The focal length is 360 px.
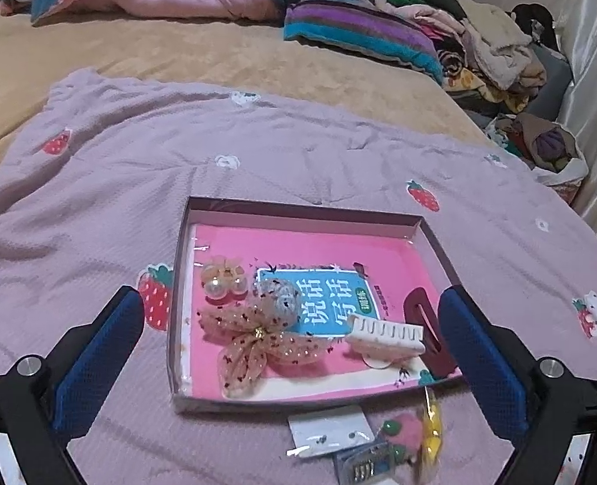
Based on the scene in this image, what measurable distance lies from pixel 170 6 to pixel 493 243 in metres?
1.147

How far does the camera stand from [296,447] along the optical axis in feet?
0.829

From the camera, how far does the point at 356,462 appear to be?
24.1cm

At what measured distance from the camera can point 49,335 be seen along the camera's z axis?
0.259 meters

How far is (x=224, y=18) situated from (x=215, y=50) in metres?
0.400

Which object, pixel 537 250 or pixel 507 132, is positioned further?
pixel 507 132

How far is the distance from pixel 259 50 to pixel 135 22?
0.457 m

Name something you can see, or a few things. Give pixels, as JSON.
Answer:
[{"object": "mesh bow", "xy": [266, 338]}]

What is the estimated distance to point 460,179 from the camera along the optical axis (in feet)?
2.070

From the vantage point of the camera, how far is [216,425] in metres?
0.256

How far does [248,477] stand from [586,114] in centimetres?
211.2

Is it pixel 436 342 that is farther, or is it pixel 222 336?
pixel 436 342

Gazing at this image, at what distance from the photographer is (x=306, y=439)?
10.14 inches

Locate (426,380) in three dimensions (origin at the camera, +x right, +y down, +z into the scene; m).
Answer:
(0.127, 0.141, 0.330)

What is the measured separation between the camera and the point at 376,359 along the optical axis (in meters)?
0.331

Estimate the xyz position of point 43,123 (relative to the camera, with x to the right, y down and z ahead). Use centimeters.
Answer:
(-39.8, -17.1, 43.7)

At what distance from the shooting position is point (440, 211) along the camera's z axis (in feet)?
1.768

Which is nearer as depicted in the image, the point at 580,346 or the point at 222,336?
the point at 222,336
